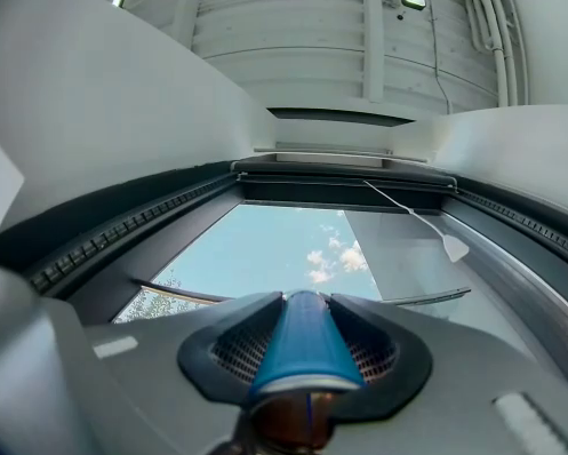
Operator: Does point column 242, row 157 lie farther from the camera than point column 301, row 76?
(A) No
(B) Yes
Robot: (A)
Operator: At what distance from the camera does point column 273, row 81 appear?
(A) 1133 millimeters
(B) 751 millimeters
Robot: (A)
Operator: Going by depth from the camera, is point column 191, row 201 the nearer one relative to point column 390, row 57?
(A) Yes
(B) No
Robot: (A)
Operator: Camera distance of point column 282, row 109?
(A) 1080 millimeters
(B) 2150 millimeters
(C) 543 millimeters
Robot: (A)
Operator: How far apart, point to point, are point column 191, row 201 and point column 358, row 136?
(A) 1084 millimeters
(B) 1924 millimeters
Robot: (A)
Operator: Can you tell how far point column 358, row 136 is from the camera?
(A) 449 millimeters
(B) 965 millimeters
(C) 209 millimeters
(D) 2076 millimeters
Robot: (B)
